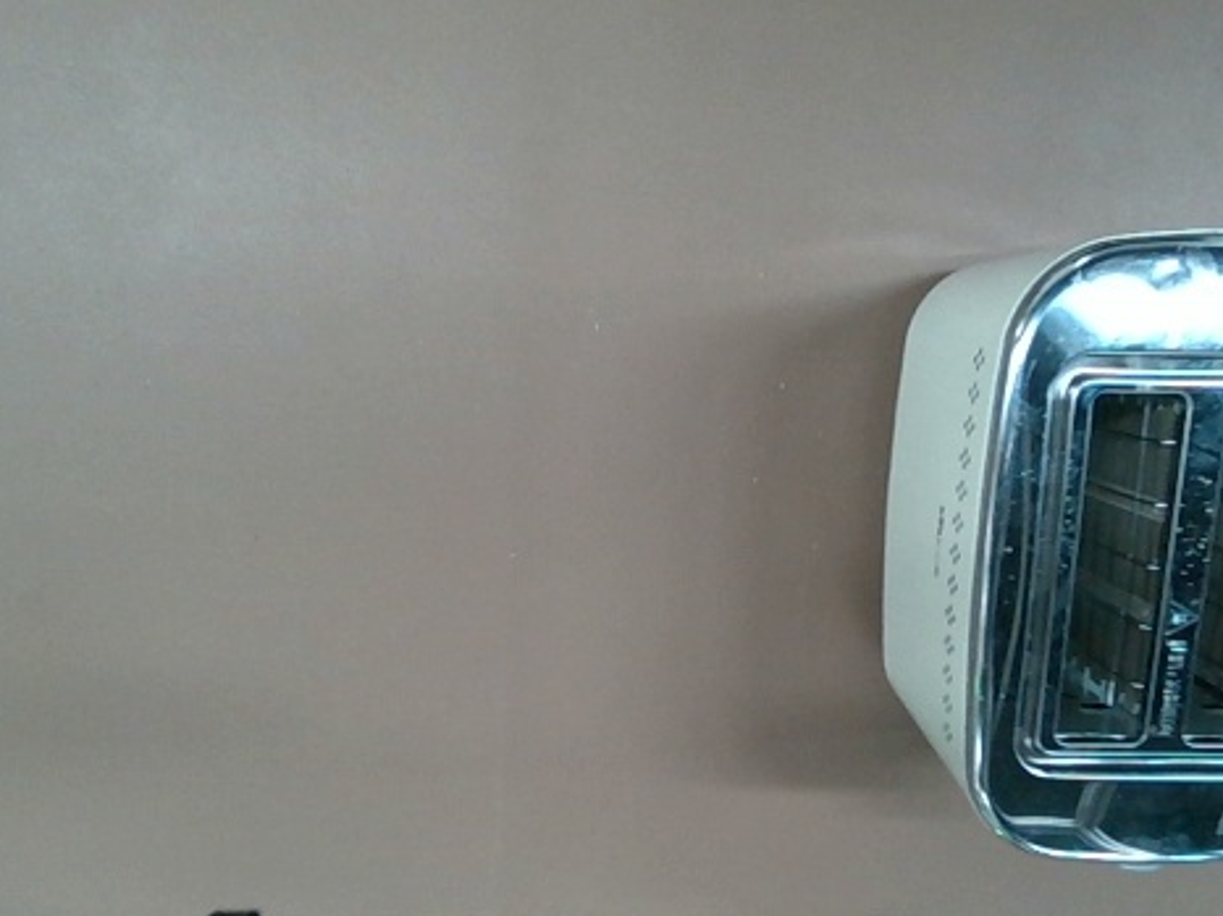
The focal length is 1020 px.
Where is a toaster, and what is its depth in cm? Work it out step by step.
Pixel: (1148, 423)
Edge pixels: (1102, 858), (1168, 234)
Apparent size = √((1168 − 1102)² + (858 − 234)²) = 627 px
Actual size ≈ 24.7 cm
Depth = focal length × actual size ÷ apparent size = 1020 × 24.7 ÷ 627 = 40.2 cm
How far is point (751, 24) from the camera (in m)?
0.513
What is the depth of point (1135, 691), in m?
0.414
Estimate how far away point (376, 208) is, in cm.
53.2
